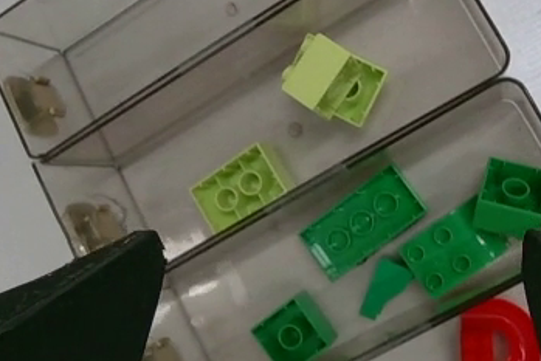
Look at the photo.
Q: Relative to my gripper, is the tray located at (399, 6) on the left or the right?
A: For the tray located at (399, 6), it's right.
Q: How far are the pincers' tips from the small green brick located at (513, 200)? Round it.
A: Around 16 cm, I'd say.
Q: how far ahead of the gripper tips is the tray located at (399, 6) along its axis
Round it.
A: Around 20 cm forward.
